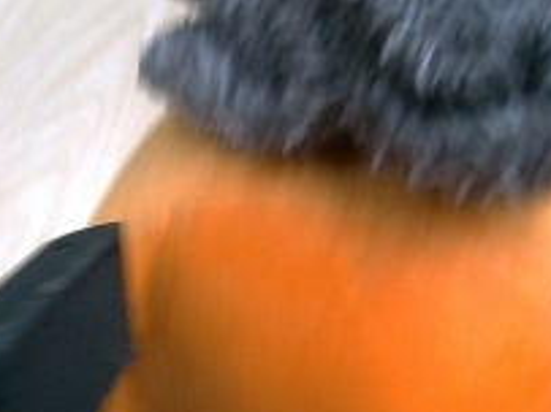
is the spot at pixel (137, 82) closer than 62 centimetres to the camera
yes
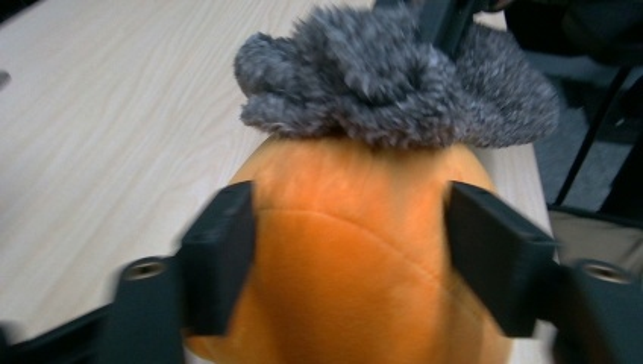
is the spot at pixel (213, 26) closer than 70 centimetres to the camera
yes
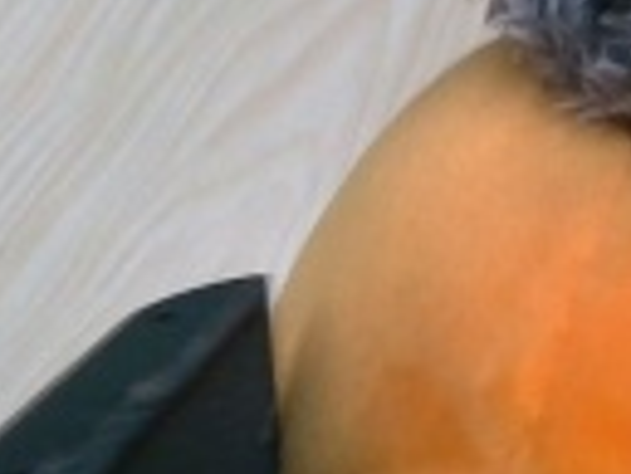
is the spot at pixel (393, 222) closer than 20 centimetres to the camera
yes
